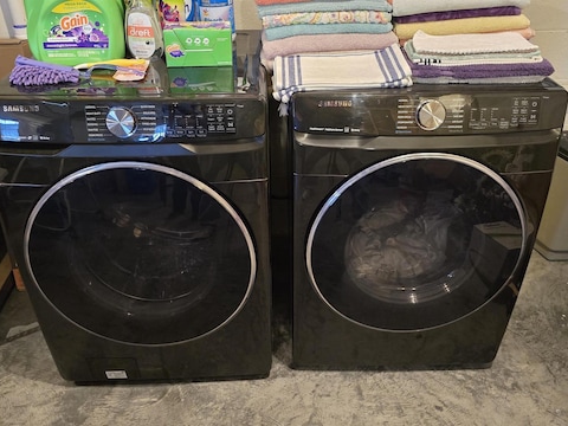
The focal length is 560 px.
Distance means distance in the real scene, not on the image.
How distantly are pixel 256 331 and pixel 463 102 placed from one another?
2.61 feet

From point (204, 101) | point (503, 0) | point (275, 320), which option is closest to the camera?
point (204, 101)

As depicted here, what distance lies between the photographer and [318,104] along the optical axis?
1211 millimetres

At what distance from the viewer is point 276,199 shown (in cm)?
208

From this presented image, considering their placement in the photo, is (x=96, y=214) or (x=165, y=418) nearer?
(x=96, y=214)

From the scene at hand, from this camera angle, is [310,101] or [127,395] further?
[127,395]

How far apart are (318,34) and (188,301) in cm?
76

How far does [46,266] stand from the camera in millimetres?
1355

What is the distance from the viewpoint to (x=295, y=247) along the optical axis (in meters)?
1.39

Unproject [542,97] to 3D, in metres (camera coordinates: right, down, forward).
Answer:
(0.57, -0.25, 1.22)

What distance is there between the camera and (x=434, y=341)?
158 centimetres

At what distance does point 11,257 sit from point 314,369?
3.67ft

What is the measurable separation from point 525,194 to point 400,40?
1.67 ft

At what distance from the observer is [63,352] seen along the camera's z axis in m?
1.53

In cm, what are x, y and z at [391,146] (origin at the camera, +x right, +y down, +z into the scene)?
(24, -15, 123)

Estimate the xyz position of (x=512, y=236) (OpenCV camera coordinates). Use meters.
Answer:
(0.56, 0.06, 1.37)

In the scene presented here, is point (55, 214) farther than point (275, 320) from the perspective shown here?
No

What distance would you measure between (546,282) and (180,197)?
56.3 inches

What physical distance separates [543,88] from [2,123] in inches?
46.6

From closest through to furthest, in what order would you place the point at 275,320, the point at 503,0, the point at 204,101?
the point at 204,101, the point at 503,0, the point at 275,320

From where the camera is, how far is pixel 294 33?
4.59 feet

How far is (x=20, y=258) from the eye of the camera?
1.34 m

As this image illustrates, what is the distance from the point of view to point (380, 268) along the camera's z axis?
4.77 feet
